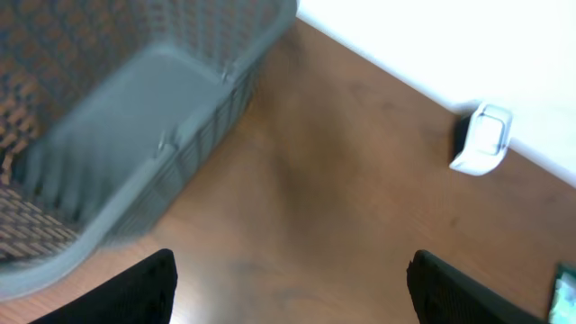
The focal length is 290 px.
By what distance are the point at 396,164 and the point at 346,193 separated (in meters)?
0.14

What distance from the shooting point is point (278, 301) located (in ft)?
1.65

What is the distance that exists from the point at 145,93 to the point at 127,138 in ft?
0.33

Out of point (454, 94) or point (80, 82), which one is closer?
point (80, 82)

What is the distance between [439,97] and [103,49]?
2.362 ft

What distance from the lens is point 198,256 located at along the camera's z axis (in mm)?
504

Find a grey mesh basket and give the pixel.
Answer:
[118,135]

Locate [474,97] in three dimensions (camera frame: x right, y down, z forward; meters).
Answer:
(0.421, -0.148, 0.661)

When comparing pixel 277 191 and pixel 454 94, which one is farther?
pixel 454 94

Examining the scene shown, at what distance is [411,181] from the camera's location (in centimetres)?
63.7

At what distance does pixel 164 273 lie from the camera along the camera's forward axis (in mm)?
91

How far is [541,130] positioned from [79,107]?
95.7 cm

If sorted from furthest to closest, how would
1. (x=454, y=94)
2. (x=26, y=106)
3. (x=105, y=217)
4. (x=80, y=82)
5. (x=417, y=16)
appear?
1. (x=454, y=94)
2. (x=417, y=16)
3. (x=80, y=82)
4. (x=26, y=106)
5. (x=105, y=217)

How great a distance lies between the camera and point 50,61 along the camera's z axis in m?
0.43

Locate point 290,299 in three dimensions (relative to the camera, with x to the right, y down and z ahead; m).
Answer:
(0.000, 0.239, 0.508)

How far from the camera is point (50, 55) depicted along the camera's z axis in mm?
426

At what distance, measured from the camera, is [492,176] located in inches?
26.92

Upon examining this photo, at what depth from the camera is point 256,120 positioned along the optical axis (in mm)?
618
